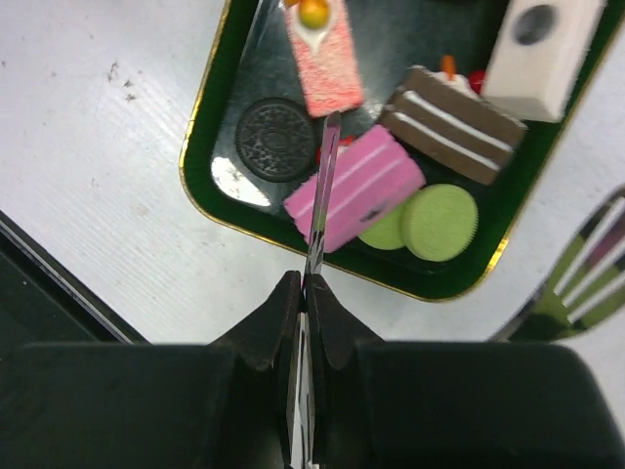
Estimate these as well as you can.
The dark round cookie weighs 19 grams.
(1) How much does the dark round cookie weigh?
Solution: The dark round cookie weighs 19 grams.
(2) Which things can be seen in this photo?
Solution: There is a green tray holding toy-like cakes, a dark round cookie and light green discs, along with a slotted utensil and the gripper.
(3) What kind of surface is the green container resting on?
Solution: It is resting on a pale, whitish surface with a few dark marks.
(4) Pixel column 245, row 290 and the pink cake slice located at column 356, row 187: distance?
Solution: Around 11 cm.
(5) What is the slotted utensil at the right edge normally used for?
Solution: Flipping or lifting food
